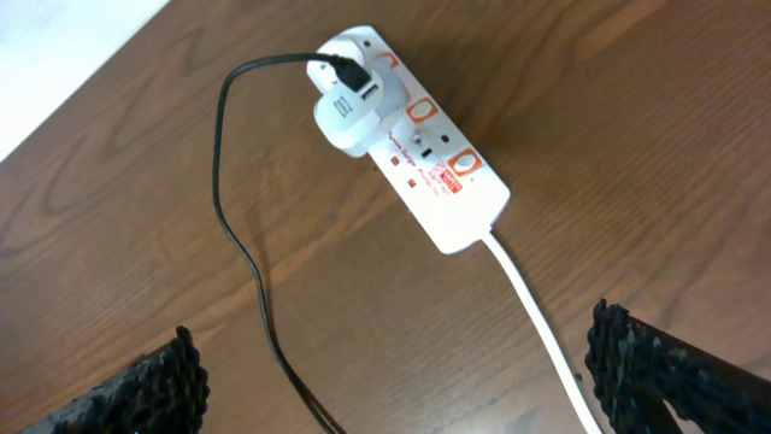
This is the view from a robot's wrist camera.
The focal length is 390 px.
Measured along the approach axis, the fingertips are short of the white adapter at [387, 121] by 0.217 meters.
